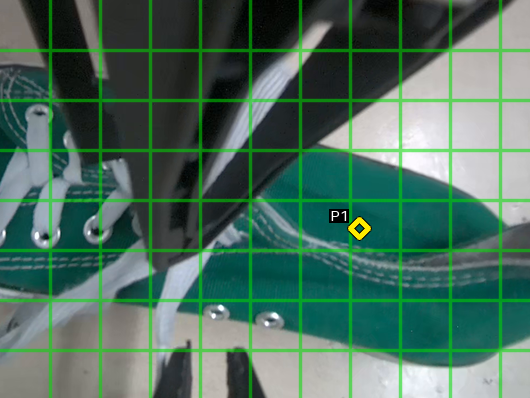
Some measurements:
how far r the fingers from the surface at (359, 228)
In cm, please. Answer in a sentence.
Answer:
The gap is 6.8 centimetres.
